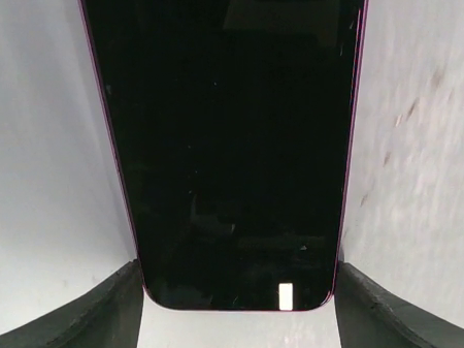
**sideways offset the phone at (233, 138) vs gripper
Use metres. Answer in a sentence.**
I need to move sideways to line up with the phone at (233, 138), and the move is 0.001 m to the left.

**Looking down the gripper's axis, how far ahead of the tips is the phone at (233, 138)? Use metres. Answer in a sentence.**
Ignoring sideways offset, the phone at (233, 138) is ahead of the fingertips along the tool axis by 0.009 m.

